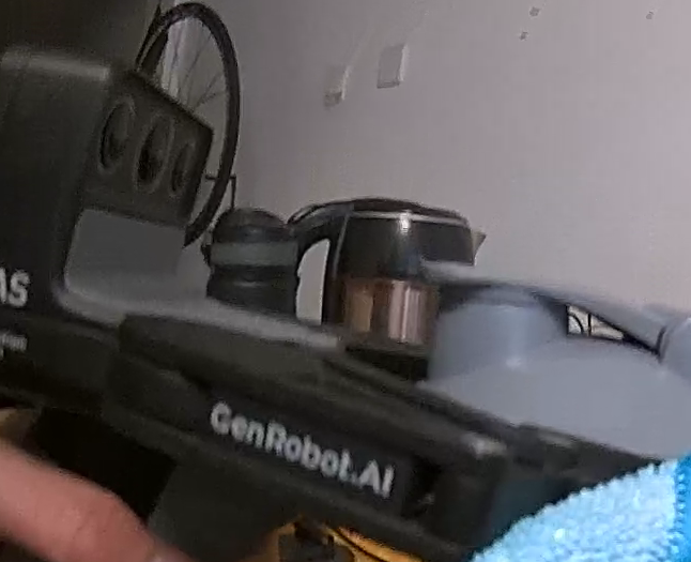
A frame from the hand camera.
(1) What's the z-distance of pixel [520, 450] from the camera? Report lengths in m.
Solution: about 0.11 metres
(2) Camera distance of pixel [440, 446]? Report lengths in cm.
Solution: about 11 centimetres
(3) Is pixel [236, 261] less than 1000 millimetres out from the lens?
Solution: yep
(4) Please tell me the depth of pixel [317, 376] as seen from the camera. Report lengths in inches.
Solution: about 5 inches
